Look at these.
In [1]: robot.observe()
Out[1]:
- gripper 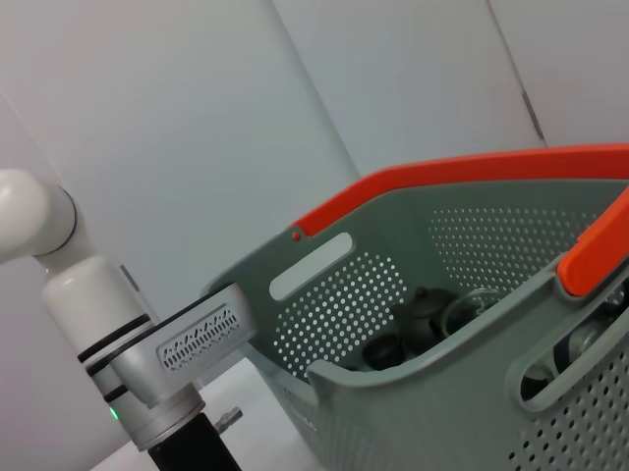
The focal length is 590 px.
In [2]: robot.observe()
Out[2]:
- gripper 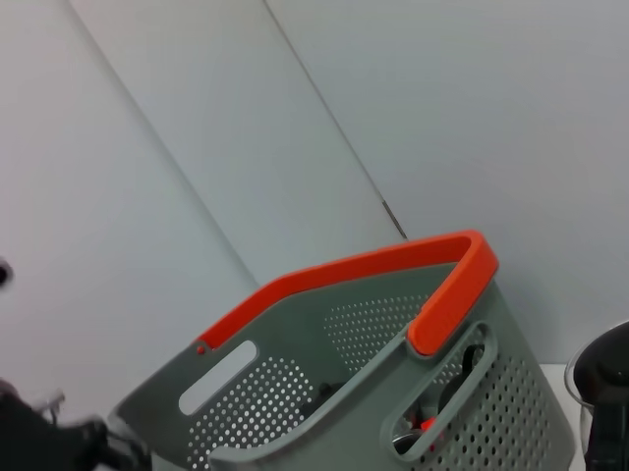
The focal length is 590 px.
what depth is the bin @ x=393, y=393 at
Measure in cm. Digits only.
36.1
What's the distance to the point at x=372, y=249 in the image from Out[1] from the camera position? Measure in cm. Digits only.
64.4
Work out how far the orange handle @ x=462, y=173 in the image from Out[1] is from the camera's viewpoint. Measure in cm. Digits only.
54.1
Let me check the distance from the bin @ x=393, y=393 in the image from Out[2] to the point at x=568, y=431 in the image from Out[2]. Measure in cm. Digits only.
19.7
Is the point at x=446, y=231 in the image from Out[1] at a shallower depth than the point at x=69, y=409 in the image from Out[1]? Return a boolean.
true
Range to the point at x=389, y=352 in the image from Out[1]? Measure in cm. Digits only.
61.9
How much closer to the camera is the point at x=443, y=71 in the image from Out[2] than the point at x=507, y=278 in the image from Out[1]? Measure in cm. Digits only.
7.7
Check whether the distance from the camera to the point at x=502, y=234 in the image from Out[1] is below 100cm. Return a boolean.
true
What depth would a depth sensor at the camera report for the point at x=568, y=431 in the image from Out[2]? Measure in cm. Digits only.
47.3
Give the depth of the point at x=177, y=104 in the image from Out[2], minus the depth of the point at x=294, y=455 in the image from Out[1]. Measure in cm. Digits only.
20.3
